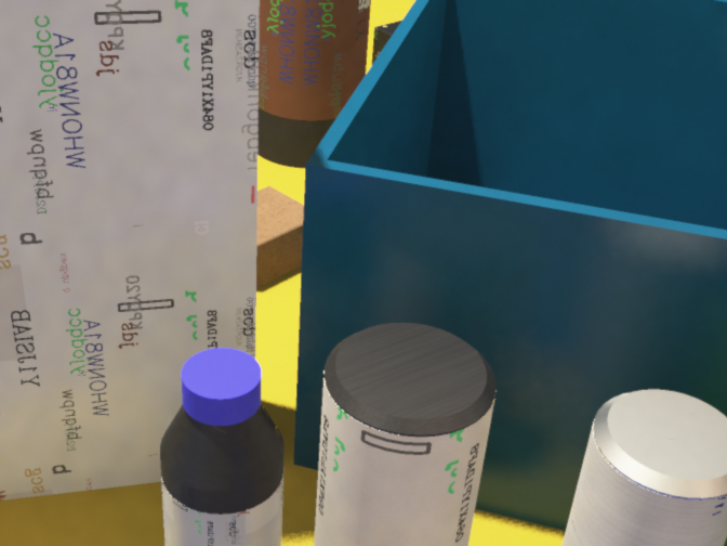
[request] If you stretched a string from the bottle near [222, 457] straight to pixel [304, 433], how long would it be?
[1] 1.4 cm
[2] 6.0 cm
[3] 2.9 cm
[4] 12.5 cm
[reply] 4
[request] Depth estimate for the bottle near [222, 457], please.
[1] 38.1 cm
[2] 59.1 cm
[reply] 1
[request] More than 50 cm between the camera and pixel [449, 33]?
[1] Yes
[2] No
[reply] 1
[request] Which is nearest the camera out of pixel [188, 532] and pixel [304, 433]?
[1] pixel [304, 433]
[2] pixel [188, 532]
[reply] 2
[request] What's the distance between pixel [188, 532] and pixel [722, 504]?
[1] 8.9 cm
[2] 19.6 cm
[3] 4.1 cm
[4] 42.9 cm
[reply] 2
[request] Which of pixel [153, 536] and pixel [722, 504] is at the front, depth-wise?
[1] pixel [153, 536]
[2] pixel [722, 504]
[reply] 2
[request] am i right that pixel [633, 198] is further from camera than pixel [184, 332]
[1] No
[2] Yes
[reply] 2
